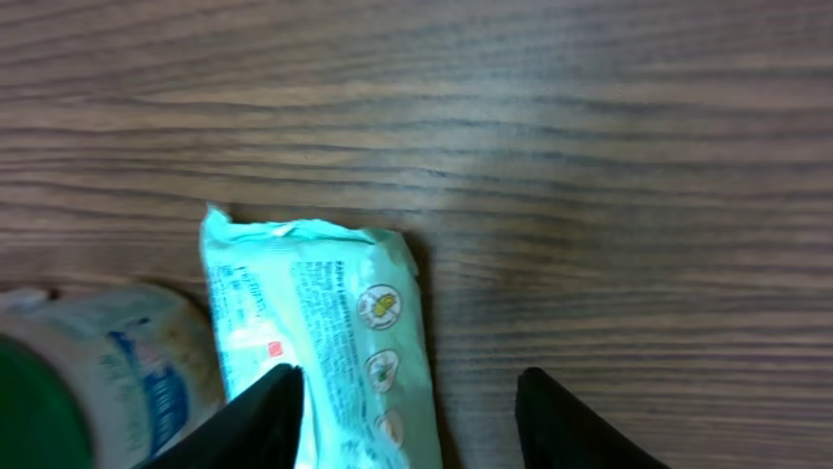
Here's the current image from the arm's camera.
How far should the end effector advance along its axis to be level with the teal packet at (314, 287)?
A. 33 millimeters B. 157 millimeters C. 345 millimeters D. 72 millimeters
A

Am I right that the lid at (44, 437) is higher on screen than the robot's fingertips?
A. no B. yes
A

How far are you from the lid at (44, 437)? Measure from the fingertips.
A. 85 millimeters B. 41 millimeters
A

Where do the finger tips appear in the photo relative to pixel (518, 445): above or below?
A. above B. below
A

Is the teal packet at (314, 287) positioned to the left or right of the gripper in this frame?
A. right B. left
B

